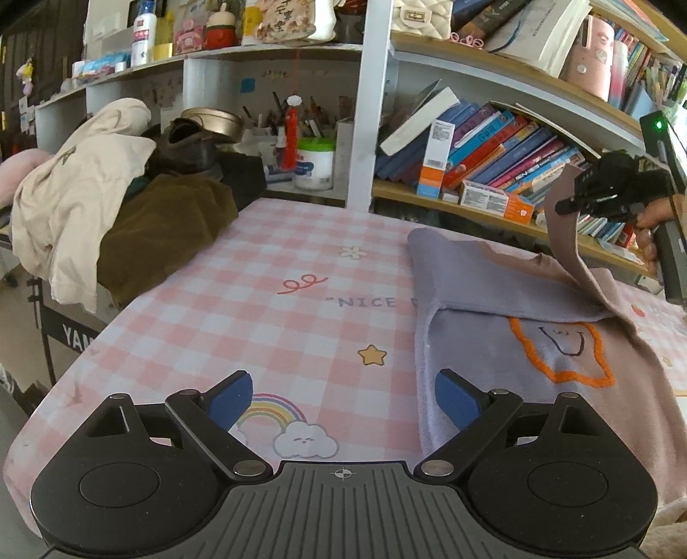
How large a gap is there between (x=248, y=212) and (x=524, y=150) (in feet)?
1.71

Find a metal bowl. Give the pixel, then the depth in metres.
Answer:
(211, 121), 0.508 metres

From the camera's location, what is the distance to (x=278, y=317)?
30.9 cm

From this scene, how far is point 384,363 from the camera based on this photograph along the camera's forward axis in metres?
0.27

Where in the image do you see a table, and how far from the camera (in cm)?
(258, 310), 31.4 cm

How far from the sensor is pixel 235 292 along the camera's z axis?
0.33 meters

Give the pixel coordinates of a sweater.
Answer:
(533, 344)

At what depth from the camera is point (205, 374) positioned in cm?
24.0

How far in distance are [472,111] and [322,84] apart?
15.64 inches

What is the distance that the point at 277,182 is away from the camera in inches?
24.96

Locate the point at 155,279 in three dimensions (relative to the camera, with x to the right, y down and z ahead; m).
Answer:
(-0.216, -0.020, 0.322)

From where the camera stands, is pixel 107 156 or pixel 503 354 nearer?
pixel 503 354

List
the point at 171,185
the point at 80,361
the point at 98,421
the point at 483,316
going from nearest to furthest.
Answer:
the point at 98,421 < the point at 80,361 < the point at 483,316 < the point at 171,185

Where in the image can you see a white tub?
[316,161]

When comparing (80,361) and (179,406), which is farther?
(80,361)

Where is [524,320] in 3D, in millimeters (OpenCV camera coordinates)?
(209, 28, 331)

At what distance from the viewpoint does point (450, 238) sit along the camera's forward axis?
514 millimetres

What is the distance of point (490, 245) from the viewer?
51.2 cm

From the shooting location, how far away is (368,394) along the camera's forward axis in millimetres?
246

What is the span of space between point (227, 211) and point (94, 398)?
0.30 m

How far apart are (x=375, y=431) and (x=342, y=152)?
20.25 inches
